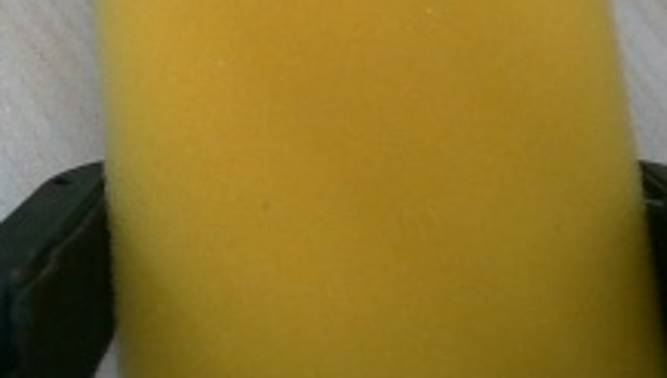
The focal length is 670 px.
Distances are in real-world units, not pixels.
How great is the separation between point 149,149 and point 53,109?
0.141 ft

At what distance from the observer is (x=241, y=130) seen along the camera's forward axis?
83mm

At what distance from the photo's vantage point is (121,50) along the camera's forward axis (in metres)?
0.084

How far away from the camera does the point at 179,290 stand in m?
0.082

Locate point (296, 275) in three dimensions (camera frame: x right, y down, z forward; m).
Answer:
(-0.005, 0.010, 0.082)

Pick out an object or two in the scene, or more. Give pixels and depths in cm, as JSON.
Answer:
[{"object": "yellow sponge", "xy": [358, 96], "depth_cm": 8.3}]

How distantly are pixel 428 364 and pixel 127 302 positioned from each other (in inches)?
1.49

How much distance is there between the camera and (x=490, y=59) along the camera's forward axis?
3.31 inches

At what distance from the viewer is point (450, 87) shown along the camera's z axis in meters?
0.084

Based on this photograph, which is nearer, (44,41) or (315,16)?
(315,16)

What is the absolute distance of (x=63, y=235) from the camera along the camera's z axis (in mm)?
74

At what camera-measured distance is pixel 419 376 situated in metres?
0.082

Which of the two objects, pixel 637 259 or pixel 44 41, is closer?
pixel 637 259

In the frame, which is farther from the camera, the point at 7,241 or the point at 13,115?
the point at 13,115

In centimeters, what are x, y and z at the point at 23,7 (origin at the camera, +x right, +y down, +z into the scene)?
(-5.6, -3.3, 11.6)

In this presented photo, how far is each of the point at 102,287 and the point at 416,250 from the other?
3.9cm

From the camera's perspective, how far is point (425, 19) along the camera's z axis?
8.4 centimetres
